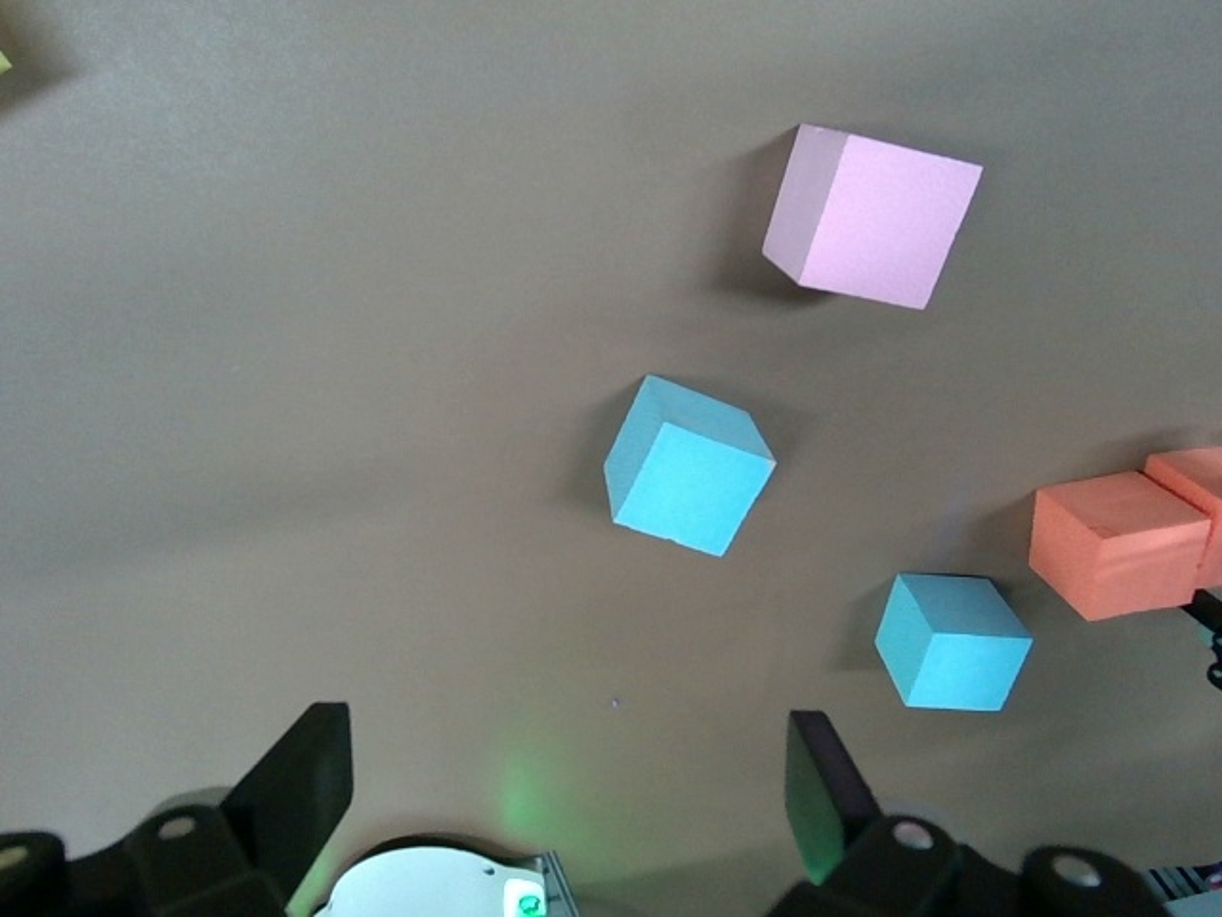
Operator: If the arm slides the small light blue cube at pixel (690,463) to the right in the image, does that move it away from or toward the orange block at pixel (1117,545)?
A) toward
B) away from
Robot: A)
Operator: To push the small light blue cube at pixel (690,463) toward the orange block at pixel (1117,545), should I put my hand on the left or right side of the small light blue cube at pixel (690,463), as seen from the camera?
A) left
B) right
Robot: A)
